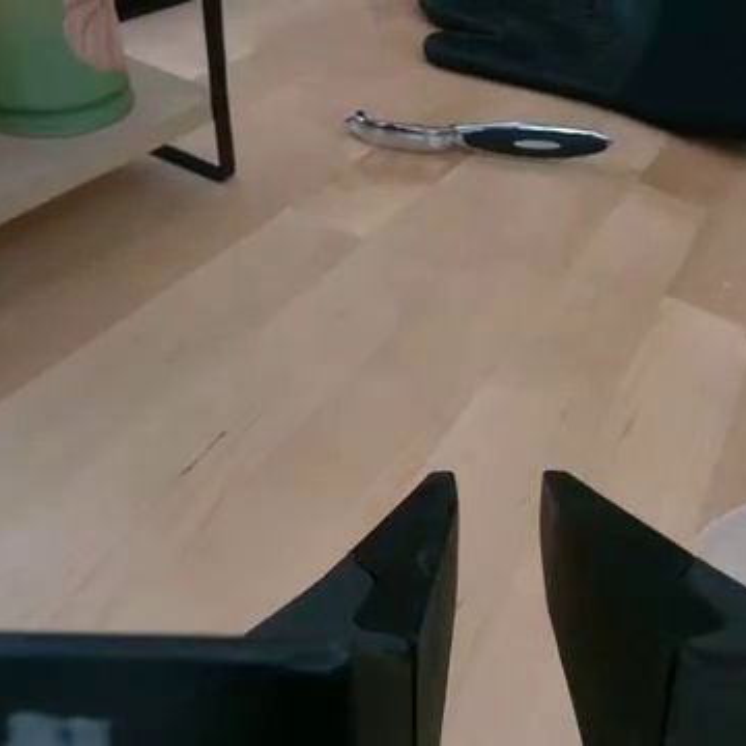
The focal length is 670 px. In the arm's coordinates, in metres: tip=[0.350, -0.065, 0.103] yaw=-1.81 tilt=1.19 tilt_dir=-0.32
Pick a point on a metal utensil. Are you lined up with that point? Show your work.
Metal utensil: pixel (512, 137)
Spot straight below the gripper: (399, 733)
Gap right in the image ~ 0.052 m
Gap up in the image ~ 0.326 m
Image right, in the arm's axes = (cos(yaw), sin(yaw)) = (cos(-1.81), sin(-1.81)) = (-0.237, -0.972)
Image up, in the arm's axes = (-sin(yaw), cos(yaw)) = (0.972, -0.237)
Move = gap right * image right + gap up * image up = 0.052 * (-0.237, -0.972) + 0.326 * (0.972, -0.237) = (0.305, -0.128) m
Target = tip + move = (0.350, -0.065) + (0.305, -0.128) = (0.655, -0.193) m
Distance to move = sqrt(0.305**2 + (-0.128)**2) = 0.331 m
Lined up (within 0.02 m)? 0.331 >= 0.02, so no
